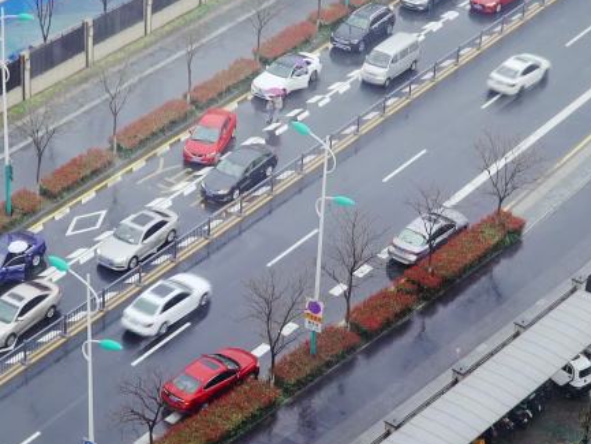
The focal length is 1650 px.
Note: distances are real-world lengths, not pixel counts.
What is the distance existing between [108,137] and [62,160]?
9.21ft

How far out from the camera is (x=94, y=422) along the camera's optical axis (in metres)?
62.3

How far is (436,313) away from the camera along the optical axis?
68.8 metres

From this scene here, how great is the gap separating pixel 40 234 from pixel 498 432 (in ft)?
74.0

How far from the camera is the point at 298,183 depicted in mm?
75928

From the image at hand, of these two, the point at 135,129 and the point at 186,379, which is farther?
the point at 135,129

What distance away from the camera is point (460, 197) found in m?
75.4

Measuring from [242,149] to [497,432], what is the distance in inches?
797

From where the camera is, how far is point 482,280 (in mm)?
70759

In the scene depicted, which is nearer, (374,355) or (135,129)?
(374,355)

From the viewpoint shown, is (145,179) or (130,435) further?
(145,179)

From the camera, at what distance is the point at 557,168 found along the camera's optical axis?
77479 millimetres

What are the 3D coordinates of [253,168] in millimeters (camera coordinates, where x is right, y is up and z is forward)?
(-1921, 2417, 74918)

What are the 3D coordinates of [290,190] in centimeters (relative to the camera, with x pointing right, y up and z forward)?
(-25, 144, 7554)

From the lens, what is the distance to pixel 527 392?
61522mm

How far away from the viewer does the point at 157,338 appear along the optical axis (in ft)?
219

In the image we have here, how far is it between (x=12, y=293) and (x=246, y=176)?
1341 cm

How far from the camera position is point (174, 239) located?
71.8 meters

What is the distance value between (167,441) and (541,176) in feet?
82.6

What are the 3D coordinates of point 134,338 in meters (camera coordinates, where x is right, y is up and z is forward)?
(-6.51, -4.69, 66.56)

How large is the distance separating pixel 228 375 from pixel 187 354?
334cm
